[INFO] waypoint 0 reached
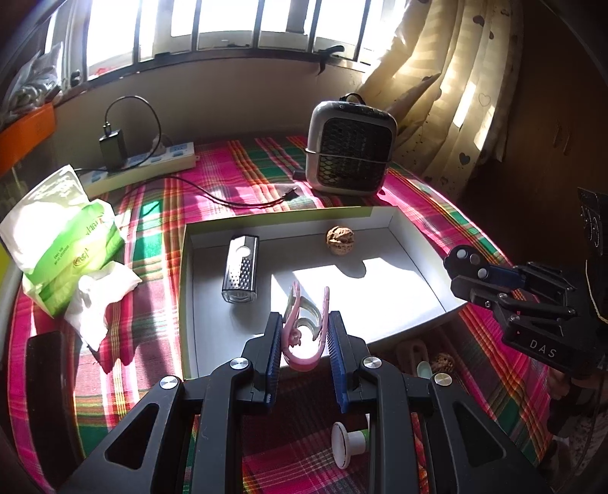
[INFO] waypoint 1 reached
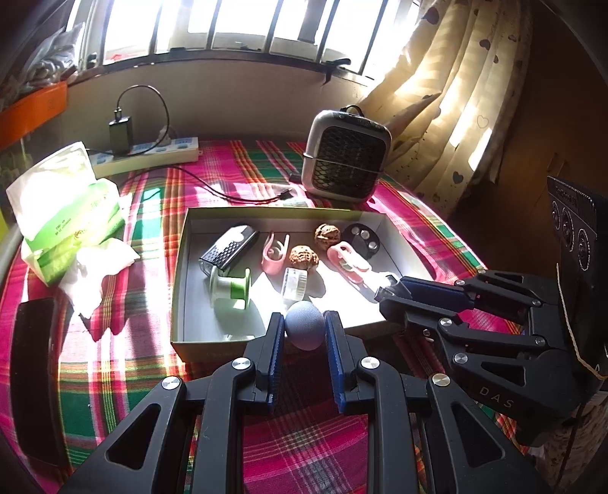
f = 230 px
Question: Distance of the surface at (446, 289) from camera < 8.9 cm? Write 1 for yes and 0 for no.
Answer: 0

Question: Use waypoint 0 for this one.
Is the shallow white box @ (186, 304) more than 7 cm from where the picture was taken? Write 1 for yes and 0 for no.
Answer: 1

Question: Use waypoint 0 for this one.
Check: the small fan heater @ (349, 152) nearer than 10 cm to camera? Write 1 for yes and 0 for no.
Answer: 0

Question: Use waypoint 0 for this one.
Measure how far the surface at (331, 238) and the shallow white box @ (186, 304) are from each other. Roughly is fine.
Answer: ~15 cm

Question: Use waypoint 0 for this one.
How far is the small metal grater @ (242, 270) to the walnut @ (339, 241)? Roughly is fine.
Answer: roughly 10 cm

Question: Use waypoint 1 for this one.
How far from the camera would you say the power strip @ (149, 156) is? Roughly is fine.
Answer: Maybe 31 cm.

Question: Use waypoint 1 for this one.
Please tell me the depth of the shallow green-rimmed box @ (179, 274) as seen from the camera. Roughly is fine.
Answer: Its depth is about 17 cm.

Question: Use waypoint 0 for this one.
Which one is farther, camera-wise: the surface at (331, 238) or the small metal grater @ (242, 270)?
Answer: It would be the surface at (331, 238).

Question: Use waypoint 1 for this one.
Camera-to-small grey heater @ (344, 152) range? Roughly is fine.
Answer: It's roughly 29 cm from the lens.

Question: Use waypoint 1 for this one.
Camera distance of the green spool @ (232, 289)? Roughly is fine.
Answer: Maybe 17 cm.

